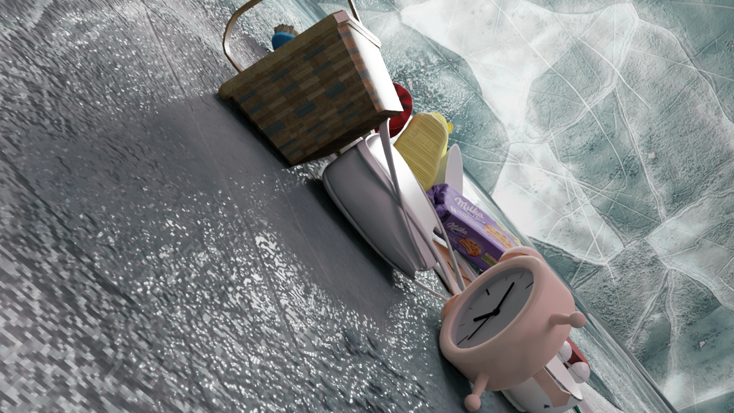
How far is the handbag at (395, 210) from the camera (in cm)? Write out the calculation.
Opposite edges: (357, 139), (444, 299)
True size ~ 21.0 cm
Apparent size = sqrt((444 - 357)**2 + (299 - 139)**2) = 182 px
Focal length ~ 610 px
Distance from the camera = focal length * true size / apparent size = 610 * 21.0 / 182 = 70.4 cm
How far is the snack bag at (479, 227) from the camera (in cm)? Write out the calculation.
Opposite edges: (427, 191), (502, 254)
True size ~ 16.5 cm
Apparent size = sqrt((502 - 427)**2 + (254 - 191)**2) = 98 px
Distance from the camera = focal length * true size / apparent size = 610 * 16.5 / 98 = 102.7 cm
